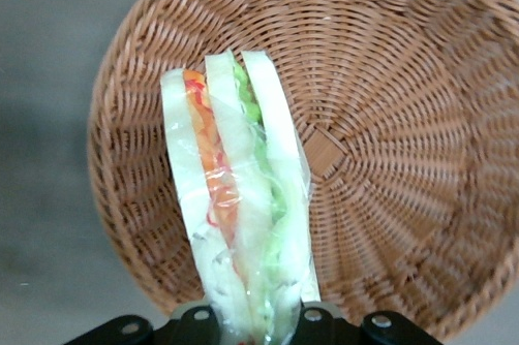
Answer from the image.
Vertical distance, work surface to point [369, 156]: 1.8 centimeters.
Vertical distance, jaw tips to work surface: 14.6 centimeters.
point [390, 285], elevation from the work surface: 2.0 centimeters.
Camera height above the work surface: 29.8 centimeters.
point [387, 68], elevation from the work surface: 1.8 centimeters.
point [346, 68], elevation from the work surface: 1.6 centimeters.
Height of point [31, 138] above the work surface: 0.0 centimeters.
